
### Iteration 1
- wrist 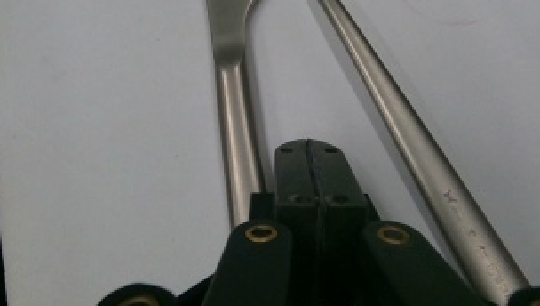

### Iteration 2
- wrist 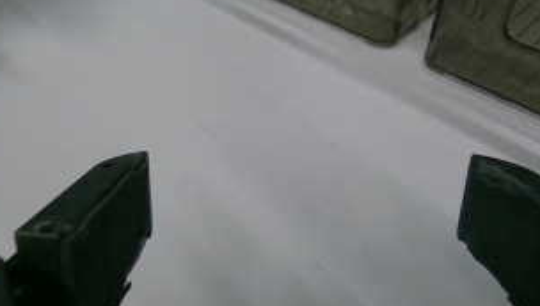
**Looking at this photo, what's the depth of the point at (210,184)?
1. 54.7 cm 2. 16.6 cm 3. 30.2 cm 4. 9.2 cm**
2

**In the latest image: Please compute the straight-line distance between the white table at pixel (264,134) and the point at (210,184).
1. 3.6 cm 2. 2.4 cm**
1

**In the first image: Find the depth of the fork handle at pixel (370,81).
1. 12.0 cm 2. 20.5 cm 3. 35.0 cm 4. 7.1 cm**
1

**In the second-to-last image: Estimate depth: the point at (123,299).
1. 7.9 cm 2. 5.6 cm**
2

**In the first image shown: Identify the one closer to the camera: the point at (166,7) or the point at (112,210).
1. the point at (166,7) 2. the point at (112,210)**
2

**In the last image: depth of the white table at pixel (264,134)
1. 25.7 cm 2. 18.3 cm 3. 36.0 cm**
2

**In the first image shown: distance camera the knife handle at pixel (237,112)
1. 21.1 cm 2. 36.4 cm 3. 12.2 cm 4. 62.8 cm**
3

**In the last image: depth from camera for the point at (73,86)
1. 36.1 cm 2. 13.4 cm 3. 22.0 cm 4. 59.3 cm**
3

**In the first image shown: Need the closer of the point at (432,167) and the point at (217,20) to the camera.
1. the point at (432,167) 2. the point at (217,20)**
1

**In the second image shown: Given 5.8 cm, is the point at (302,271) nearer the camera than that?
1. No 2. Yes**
1

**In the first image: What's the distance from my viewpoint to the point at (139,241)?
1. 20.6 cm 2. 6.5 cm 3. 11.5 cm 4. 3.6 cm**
3

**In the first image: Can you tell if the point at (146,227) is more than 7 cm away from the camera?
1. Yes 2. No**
1

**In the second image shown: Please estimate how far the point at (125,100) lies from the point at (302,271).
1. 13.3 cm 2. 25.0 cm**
1

